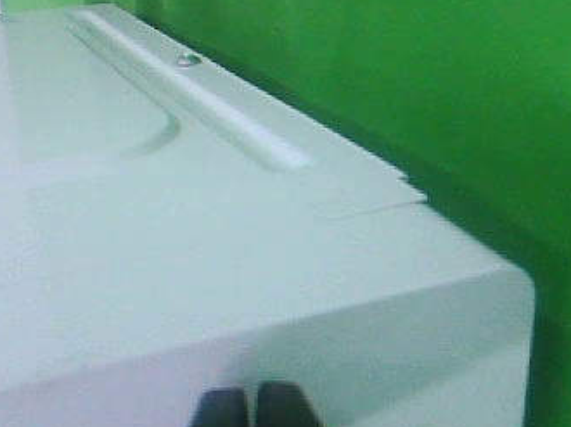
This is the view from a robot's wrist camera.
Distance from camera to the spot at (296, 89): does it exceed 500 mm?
nope
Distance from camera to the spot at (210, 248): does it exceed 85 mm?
yep
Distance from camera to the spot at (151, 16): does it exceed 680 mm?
nope
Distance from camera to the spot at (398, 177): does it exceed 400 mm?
nope
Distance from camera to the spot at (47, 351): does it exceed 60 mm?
yep
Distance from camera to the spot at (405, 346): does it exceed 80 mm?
yep
